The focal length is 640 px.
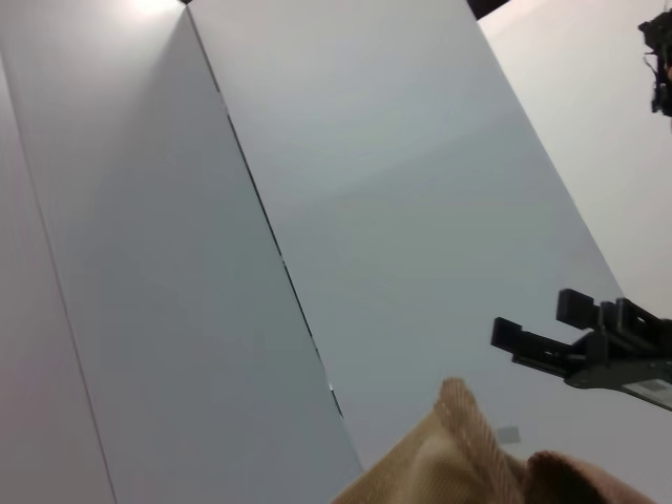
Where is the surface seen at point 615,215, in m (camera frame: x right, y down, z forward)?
(0.962, -0.131, 2.162)

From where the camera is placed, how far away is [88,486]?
53.9 centimetres

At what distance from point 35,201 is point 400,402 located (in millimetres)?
580

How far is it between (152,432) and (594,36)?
6.985ft

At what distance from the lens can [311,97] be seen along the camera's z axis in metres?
1.045

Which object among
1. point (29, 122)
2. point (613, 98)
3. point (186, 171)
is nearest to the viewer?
point (29, 122)

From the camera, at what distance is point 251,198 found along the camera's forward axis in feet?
3.450

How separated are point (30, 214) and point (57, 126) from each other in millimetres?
144

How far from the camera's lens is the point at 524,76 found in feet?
7.576

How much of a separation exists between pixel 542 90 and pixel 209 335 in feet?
6.084

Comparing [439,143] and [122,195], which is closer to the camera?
[122,195]

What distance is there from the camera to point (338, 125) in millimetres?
1026

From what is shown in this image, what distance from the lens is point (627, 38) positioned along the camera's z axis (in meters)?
2.180

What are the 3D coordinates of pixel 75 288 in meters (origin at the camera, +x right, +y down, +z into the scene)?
(-0.254, 0.033, 0.645)

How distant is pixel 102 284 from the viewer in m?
0.685

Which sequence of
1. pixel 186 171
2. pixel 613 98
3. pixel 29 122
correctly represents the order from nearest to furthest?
pixel 29 122 → pixel 186 171 → pixel 613 98

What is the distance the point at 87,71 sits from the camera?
821 mm

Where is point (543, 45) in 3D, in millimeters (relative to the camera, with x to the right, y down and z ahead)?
(763, -745, 2295)

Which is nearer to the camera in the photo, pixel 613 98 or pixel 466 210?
pixel 466 210

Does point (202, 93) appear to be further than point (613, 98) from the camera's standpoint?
No

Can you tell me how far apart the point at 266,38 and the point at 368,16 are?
178 millimetres

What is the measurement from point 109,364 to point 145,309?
0.099 meters

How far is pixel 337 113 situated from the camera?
1027 mm
